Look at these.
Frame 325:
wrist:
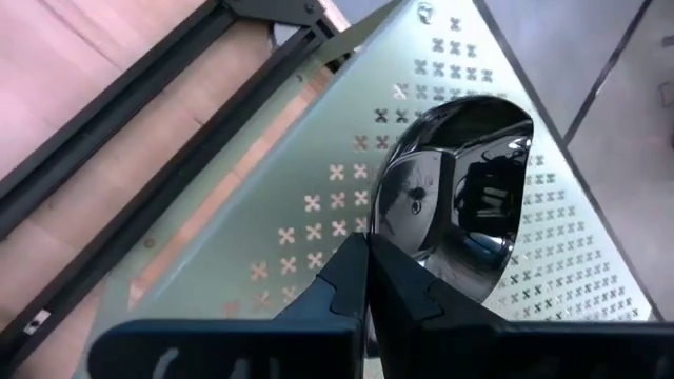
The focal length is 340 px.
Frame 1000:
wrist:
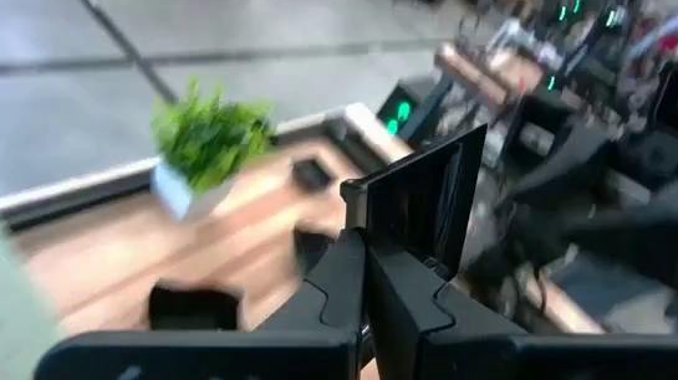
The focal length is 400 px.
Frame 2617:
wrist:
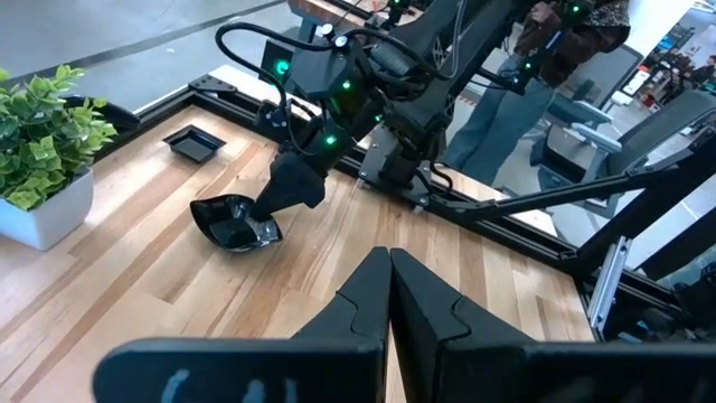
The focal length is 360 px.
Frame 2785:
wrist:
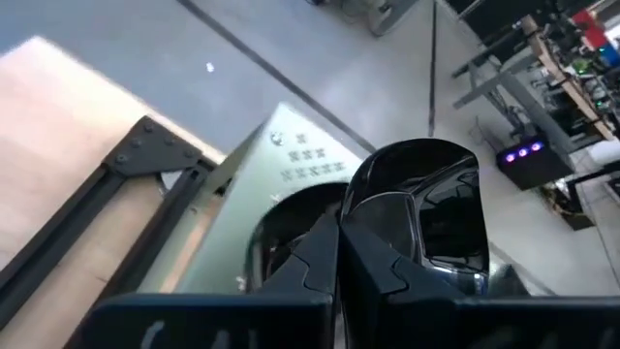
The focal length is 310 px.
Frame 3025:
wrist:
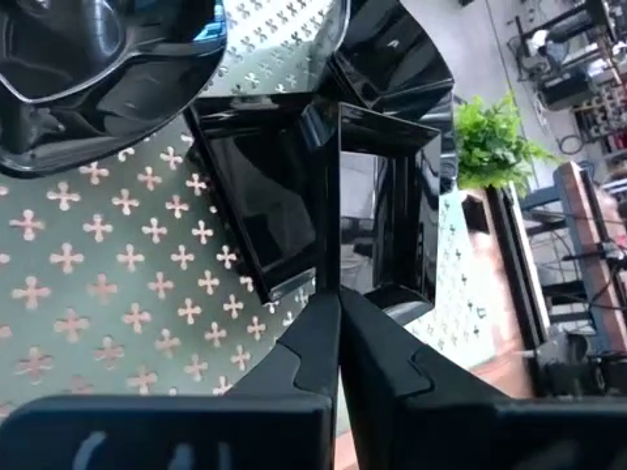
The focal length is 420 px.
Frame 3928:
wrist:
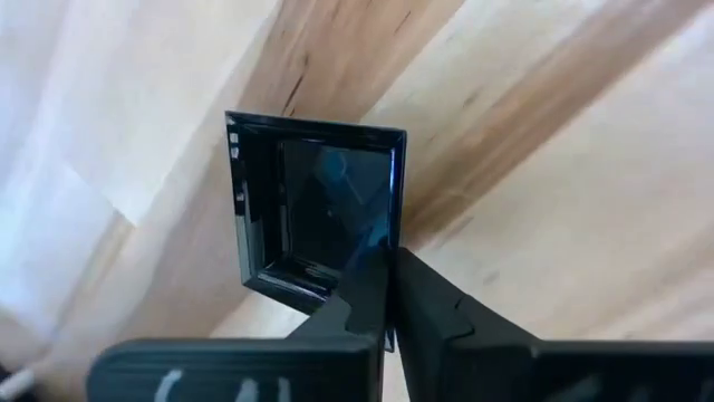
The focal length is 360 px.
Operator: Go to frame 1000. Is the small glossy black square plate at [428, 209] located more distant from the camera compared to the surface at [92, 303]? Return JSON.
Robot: {"value": false}
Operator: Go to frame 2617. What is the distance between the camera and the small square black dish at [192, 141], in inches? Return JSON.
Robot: {"value_in": 20.7}
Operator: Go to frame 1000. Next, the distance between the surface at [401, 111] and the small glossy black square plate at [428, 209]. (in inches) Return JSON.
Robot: {"value_in": 82.0}
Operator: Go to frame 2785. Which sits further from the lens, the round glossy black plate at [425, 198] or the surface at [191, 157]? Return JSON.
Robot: {"value": "surface at [191, 157]"}
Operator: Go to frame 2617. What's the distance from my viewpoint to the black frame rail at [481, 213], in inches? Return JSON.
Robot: {"value_in": 24.2}
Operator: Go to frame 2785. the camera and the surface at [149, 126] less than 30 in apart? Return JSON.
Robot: {"value": true}
